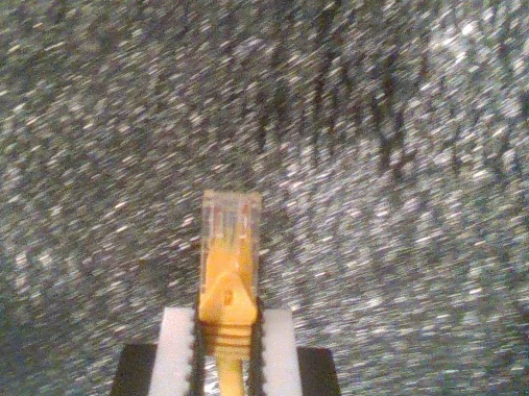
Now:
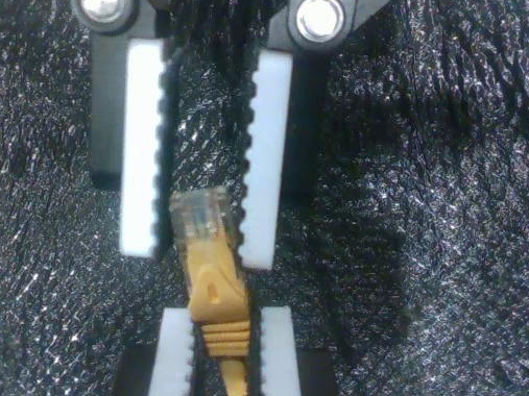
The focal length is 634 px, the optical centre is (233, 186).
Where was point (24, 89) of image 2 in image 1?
out of view
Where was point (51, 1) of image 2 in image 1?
out of view
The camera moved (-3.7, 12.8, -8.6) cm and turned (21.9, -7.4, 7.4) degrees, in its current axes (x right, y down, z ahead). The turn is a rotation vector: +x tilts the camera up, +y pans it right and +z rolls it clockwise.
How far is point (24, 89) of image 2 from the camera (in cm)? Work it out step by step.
Match in image 1: out of view, so can't triangulate
Estimated depth ≈ 39.5 cm
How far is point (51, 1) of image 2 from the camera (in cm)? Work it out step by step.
Match in image 1: out of view, so can't triangulate
Estimated depth ≈ 39.2 cm
